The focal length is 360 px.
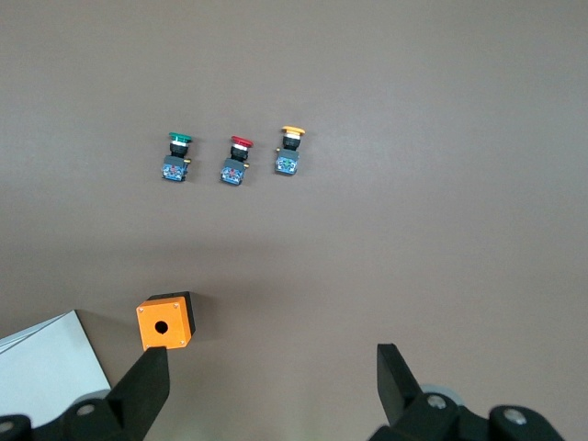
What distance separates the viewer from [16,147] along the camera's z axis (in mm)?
609

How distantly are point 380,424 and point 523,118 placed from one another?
0.623 metres

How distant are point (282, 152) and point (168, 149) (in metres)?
0.201

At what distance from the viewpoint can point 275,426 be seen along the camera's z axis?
0.676 m

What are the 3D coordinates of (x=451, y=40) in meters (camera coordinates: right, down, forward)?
(0.266, -0.310, 0.604)

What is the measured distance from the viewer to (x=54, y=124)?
607 mm

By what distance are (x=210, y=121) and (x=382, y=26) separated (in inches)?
13.19

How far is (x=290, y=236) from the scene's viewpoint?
0.637 m

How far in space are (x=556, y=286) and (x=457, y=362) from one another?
0.231 m

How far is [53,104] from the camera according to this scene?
60.3 centimetres

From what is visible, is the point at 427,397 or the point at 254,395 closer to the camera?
the point at 427,397

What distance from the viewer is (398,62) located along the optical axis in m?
0.607

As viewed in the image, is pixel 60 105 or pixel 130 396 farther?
pixel 60 105

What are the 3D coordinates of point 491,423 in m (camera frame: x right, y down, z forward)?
(0.054, 0.056, 0.098)

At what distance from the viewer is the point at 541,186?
635 mm

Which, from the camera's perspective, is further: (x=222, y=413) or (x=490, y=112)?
(x=222, y=413)

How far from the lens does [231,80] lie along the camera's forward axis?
0.605 m

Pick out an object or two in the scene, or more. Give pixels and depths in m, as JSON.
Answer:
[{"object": "yellow button", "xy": [289, 152], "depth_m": 0.593}]
